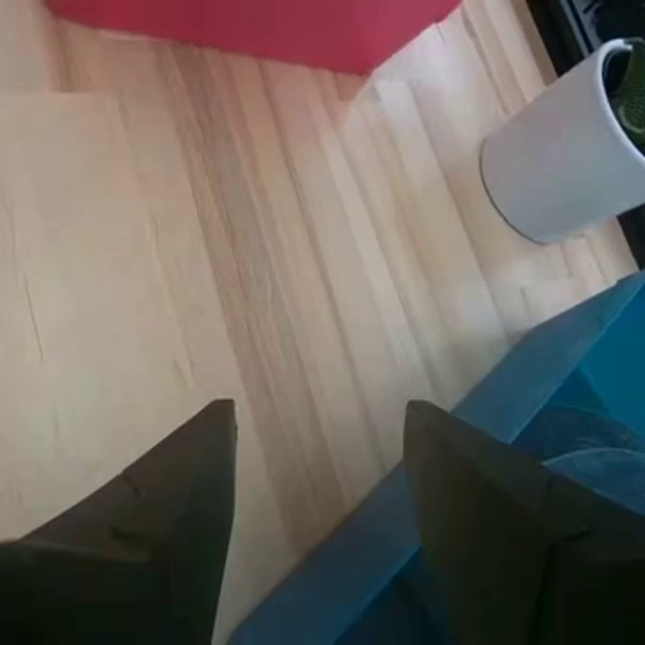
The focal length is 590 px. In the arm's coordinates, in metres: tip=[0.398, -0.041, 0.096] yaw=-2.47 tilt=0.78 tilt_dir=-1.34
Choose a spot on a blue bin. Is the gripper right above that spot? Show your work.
Blue bin: pixel (635, 412)
Where the gripper would land: (179, 473)
Offset right in the image ~ 0.230 m
Offset up in the image ~ 0.036 m
Image right, in the arm's axes = (cos(yaw), sin(yaw)) = (cos(-2.47), sin(-2.47)) = (-0.783, -0.622)
Image up, in the arm's axes = (-sin(yaw), cos(yaw)) = (0.622, -0.783)
Move = offset right * image right + offset up * image up = 0.230 * (-0.783, -0.622) + 0.036 * (0.622, -0.783) = (-0.158, -0.171) m
Target = tip + move = (0.398, -0.041) + (-0.158, -0.171) = (0.240, -0.212) m
Length of the move = sqrt((-0.158)**2 + (-0.171)**2) = 0.233 m
Lined up (within 0.02 m)? 0.233 >= 0.02, so no
